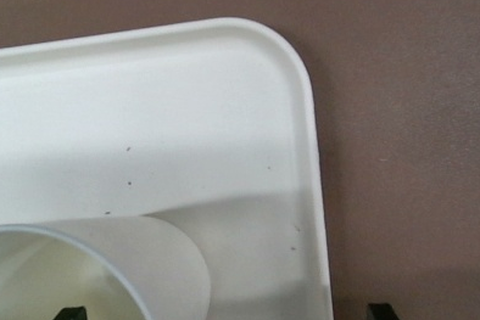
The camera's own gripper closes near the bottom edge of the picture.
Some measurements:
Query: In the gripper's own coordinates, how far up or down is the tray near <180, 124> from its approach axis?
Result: up: 6.3 cm
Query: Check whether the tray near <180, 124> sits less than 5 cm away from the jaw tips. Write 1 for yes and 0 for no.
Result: 0
